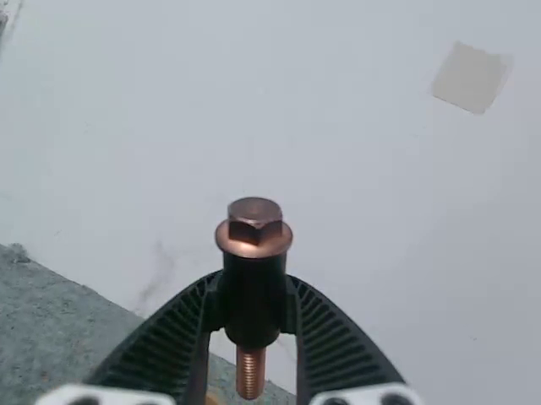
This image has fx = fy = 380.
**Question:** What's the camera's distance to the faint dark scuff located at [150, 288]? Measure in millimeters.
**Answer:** 464 millimeters

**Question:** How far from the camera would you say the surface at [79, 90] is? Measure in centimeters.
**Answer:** 47.4 centimeters

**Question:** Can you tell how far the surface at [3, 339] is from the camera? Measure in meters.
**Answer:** 0.342 meters

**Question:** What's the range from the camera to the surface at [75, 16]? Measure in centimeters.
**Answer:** 46.7 centimeters

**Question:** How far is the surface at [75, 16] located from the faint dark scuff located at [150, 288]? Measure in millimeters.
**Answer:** 345 millimeters

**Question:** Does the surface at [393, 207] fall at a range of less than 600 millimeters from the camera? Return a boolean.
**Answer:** True

